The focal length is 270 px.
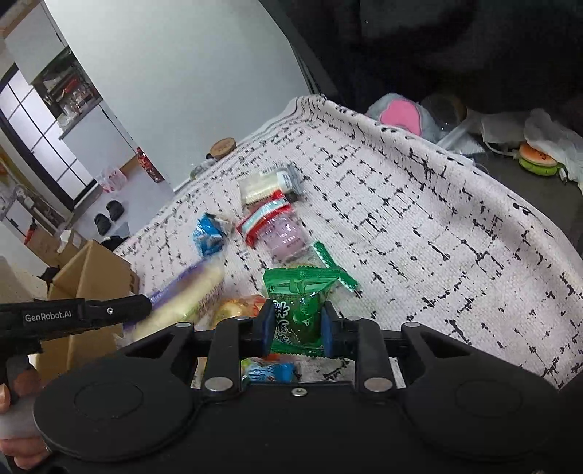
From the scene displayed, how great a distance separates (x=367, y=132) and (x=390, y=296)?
183 mm

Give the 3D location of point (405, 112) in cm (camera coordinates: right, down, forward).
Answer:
(12.1, -14.8, 27.4)

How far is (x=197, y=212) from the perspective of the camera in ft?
1.269

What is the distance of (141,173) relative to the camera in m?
1.901

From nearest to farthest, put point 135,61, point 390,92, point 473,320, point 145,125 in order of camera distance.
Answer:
point 473,320, point 390,92, point 135,61, point 145,125

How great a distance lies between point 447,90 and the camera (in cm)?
29.4

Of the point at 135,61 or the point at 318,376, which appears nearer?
the point at 318,376

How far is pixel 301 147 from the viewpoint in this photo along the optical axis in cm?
36.6

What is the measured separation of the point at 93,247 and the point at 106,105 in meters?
2.260

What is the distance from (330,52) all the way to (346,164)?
0.536 ft

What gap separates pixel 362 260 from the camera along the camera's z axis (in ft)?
0.748

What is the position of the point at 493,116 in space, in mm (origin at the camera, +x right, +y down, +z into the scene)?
(233, -149, 242)

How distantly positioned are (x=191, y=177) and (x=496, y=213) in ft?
4.132

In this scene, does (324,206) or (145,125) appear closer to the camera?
(324,206)

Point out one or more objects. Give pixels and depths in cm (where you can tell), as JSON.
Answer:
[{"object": "crinkled green packet", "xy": [299, 310], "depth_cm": 13.0}, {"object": "long purple snack pack", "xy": [182, 299]}]

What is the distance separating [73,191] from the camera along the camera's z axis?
225.8cm

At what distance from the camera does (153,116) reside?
1076 mm

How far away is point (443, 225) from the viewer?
0.216 metres
